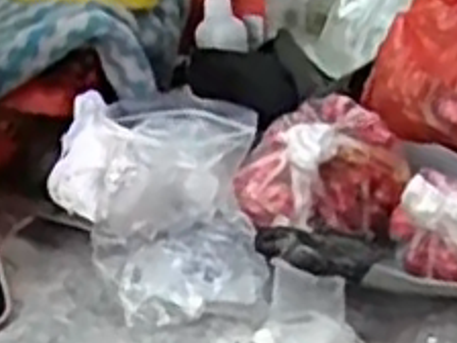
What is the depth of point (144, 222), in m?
0.536
